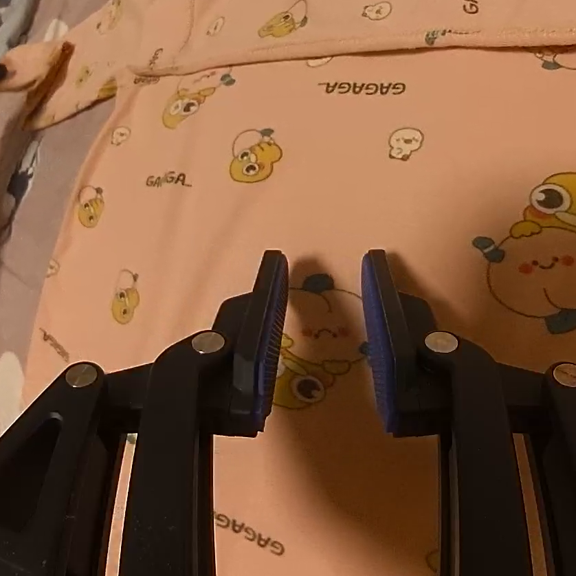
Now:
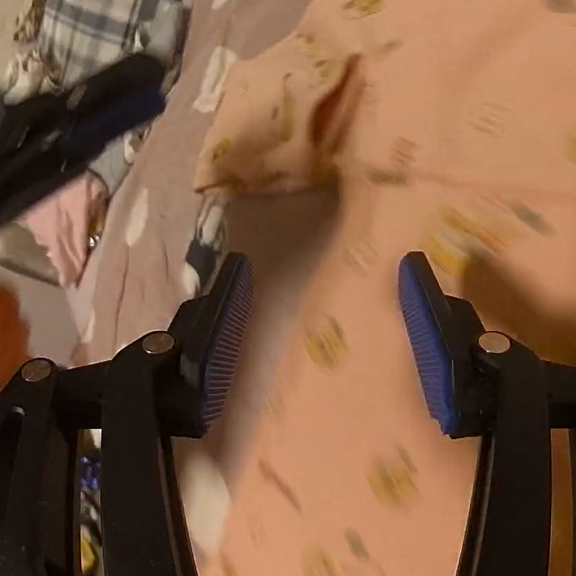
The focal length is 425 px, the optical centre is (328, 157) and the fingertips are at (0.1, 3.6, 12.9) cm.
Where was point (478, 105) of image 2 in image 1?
[209, 19]
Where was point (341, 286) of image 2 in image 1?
[103, 160]
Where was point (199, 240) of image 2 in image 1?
[18, 171]
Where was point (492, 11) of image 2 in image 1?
out of view
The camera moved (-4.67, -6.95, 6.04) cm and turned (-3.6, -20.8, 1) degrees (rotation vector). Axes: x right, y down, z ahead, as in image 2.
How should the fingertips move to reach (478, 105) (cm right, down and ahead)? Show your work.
Same point in image 1: (209, 19)
Lens distortion: too large to triangulate
Depth by eye ≈ 16.6 cm
Right of the camera ≈ 6.2 cm
Down from the camera ≈ -2.1 cm
Offset = (right, down, depth) - fingertips = (6.2, -2.1, 16.6) - (0.1, 3.6, 12.9) = (6.1, -5.7, 3.7) cm
Is that point where the fingertips would close? no
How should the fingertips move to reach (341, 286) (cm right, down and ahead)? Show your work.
Same point in image 1: (103, 160)
Lens distortion: significant, but it mostly cancels in the depth
With the camera's turn undone = (103, 160) rotated by (3.6, 20.8, -1) degrees = (275, 136)
Shift in y = 136 - 286 = -150 px
Pixels from centre = 136 - 157 = -21 px
Depth = (focal length * move down - pixels from centre * move ahead) / shift = (425 * (-6.95) - (-21) * 6.04) / (-150) = (-2953.75 - (-126.84)) / (-150) = -2826.91 / (-150) = 18.8 cm
Right of the camera ≈ 0.6 cm
Down from the camera ≈ 5.9 cm
Offset = (right, down, depth) - fingertips = (0.6, 5.9, 18.8) - (0.1, 3.6, 12.9) = (0.5, 2.3, 5.9) cm
Is that point where the fingertips would close? no
